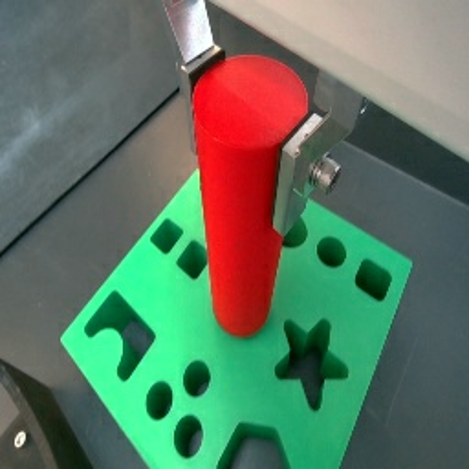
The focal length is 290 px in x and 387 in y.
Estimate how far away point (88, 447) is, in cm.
25.8
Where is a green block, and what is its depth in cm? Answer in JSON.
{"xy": [138, 372], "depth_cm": 23.5}
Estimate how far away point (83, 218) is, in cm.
38.4
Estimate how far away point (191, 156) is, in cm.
41.9
